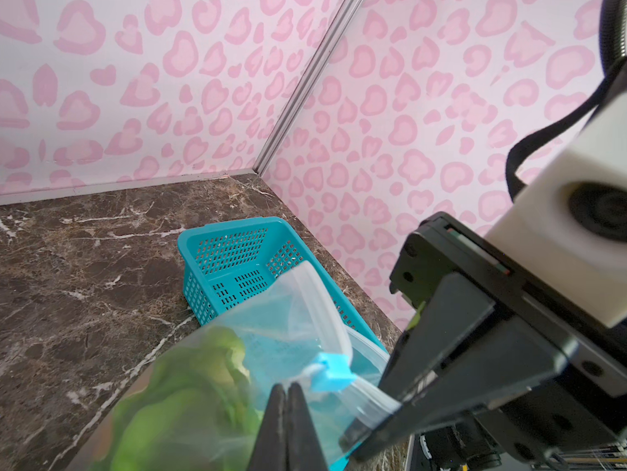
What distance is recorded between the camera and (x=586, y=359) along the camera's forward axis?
11.6 centimetres

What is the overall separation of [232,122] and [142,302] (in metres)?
0.47

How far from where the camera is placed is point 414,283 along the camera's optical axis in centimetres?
16.5

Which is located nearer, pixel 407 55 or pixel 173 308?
pixel 173 308

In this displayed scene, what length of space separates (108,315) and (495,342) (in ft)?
1.42

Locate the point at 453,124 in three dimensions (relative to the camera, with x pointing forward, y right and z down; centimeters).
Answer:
(71.4, 33.2, -24.9)

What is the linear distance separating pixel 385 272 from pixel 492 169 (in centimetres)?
36.4

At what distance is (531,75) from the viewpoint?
637mm

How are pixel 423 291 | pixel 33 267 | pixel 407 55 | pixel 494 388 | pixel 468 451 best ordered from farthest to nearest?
1. pixel 407 55
2. pixel 468 451
3. pixel 33 267
4. pixel 423 291
5. pixel 494 388

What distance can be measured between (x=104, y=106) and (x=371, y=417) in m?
0.55

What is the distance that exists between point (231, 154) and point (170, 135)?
0.23 meters

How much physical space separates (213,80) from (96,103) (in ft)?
0.75

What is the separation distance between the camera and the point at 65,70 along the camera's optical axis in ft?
1.15

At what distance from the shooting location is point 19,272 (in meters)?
0.32

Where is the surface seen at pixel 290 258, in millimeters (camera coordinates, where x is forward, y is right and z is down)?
(580, -52, 44)

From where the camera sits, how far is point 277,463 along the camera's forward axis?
0.200 ft

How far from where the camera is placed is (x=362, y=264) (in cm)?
89.1

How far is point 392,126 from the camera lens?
2.518ft

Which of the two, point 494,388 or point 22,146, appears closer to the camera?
point 494,388

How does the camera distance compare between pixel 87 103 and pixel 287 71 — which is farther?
pixel 287 71

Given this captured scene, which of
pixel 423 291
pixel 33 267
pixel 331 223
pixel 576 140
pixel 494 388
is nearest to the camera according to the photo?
pixel 576 140

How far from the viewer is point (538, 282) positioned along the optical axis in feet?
0.42

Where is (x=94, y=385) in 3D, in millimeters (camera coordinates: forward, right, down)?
(298, -259, 165)
